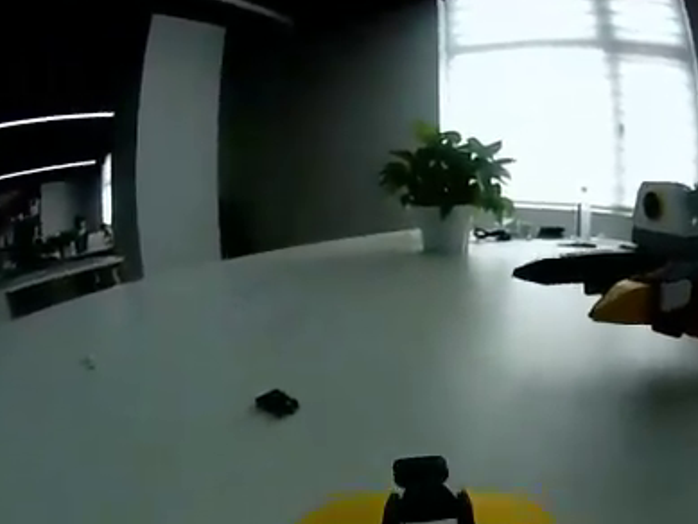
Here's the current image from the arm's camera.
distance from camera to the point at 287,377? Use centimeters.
That's 28.4 centimeters.
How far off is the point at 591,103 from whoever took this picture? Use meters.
The camera is 1.880 meters from the point at 591,103.
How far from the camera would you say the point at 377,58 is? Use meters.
It's about 2.605 meters away.
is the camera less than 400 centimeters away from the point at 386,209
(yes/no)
yes
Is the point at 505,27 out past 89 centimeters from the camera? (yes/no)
yes
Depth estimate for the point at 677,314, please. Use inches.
I'd say 8.8 inches.
